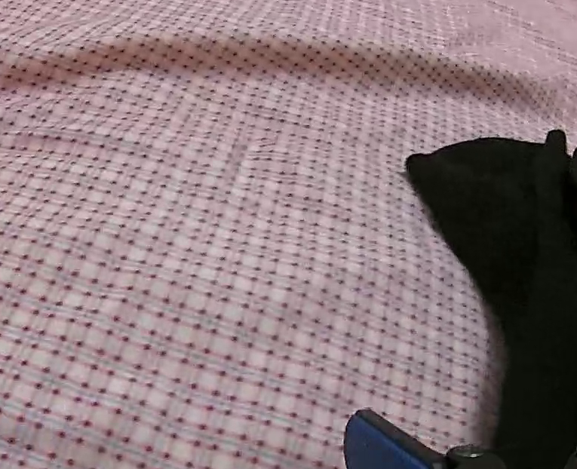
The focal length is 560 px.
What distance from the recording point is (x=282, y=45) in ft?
0.96

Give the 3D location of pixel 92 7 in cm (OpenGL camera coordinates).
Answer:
(-10.6, 13.3, -29.1)

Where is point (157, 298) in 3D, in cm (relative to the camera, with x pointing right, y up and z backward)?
(-4.5, -2.2, -19.0)

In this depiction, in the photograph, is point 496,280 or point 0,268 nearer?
point 0,268

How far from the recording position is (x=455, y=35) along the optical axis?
16.54 inches

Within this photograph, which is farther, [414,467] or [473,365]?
[473,365]

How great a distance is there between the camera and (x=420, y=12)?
1.409ft

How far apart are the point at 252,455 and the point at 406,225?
13.3 centimetres

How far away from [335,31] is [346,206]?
161 millimetres

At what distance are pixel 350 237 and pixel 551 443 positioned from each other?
11.7 cm

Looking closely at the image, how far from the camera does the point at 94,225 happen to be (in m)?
0.20

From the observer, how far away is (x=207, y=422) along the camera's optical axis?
0.547ft

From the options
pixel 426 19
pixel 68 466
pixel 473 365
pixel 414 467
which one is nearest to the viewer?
pixel 414 467

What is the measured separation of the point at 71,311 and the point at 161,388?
1.59 inches

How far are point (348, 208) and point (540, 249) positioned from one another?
0.303 ft

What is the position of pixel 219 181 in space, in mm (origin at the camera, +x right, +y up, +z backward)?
(-29, 23, -240)

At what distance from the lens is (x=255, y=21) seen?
33.2 cm

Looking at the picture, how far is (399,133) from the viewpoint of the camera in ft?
1.01

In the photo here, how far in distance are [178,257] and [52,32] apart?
0.494ft

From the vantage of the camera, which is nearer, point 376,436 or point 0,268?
point 376,436

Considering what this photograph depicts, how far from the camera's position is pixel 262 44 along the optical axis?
29.0 centimetres

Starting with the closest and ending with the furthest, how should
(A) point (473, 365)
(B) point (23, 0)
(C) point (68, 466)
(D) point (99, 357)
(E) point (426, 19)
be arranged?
(C) point (68, 466)
(D) point (99, 357)
(A) point (473, 365)
(B) point (23, 0)
(E) point (426, 19)

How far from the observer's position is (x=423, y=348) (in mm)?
212
